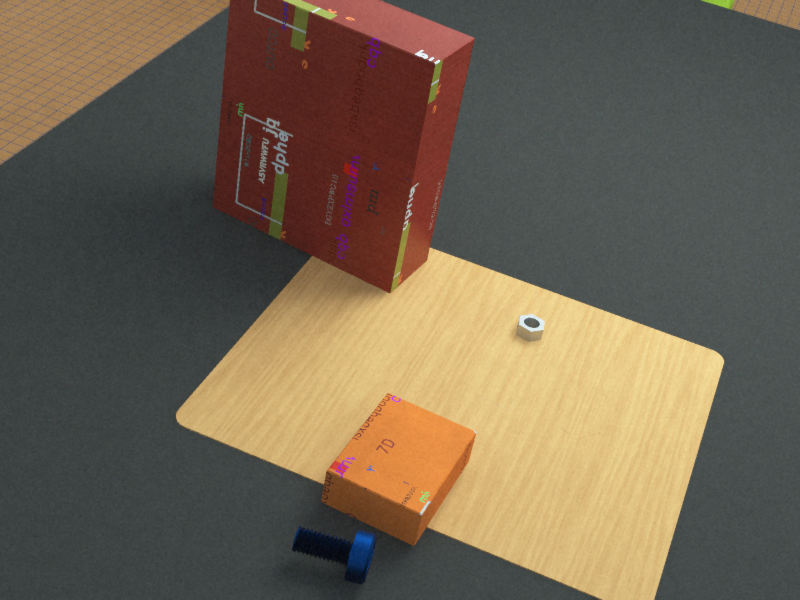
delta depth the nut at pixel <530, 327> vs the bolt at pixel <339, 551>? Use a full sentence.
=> The additional distance from the camera to the nut at pixel <530, 327>, beyond the bolt at pixel <339, 551>, is 216 millimetres.
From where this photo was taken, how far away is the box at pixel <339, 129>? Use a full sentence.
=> The box at pixel <339, 129> is at a depth of 906 millimetres.
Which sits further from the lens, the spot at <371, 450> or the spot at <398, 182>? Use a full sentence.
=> Depth comparison of the spot at <398, 182> and the spot at <371, 450>: the farther is the spot at <398, 182>.
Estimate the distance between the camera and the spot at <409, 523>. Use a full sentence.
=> The distance from the camera to the spot at <409, 523> is 746 millimetres.
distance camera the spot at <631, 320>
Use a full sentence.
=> The camera is separated from the spot at <631, 320> by 982 millimetres.
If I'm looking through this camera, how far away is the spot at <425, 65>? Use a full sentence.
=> The camera sees the spot at <425, 65> at a depth of 842 millimetres.
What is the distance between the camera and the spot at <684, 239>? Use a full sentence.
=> Seen from the camera, the spot at <684, 239> lies at a depth of 1093 millimetres.
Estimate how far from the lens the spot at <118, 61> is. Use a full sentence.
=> The range from the camera to the spot at <118, 61> is 2868 millimetres.
